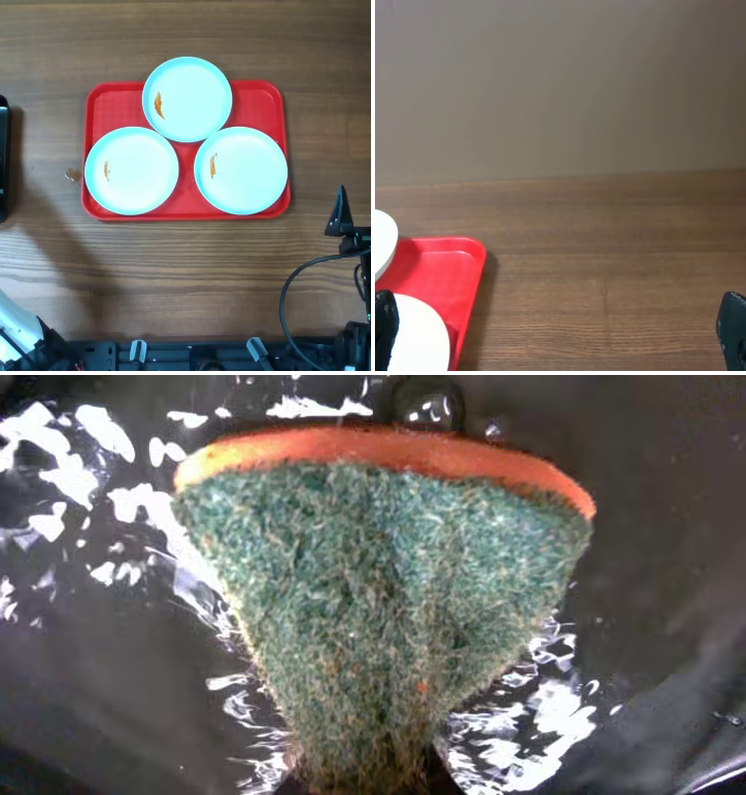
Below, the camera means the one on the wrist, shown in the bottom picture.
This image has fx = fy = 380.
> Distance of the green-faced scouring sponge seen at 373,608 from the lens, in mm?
I'd estimate 67 mm.
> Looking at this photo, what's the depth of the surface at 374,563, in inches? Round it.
It's 3 in away.
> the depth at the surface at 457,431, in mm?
About 65 mm.
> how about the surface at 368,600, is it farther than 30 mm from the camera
Yes
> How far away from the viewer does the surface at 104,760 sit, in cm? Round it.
It's roughly 10 cm from the lens.
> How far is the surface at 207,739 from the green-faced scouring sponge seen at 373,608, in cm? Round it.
approx 7 cm
